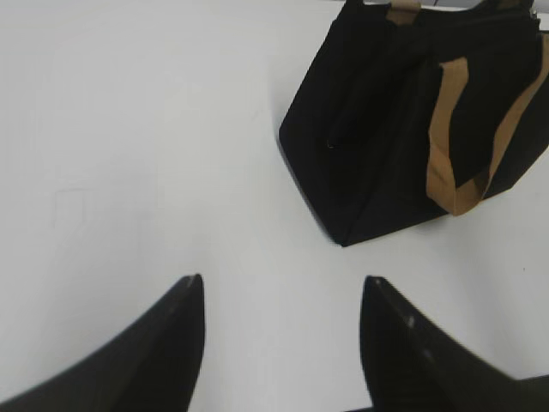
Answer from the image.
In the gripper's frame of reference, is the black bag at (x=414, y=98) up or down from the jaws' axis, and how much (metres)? up 0.029 metres
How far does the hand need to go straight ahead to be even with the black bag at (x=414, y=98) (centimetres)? 21.8 centimetres
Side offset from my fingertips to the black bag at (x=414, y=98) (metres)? right 0.099 metres
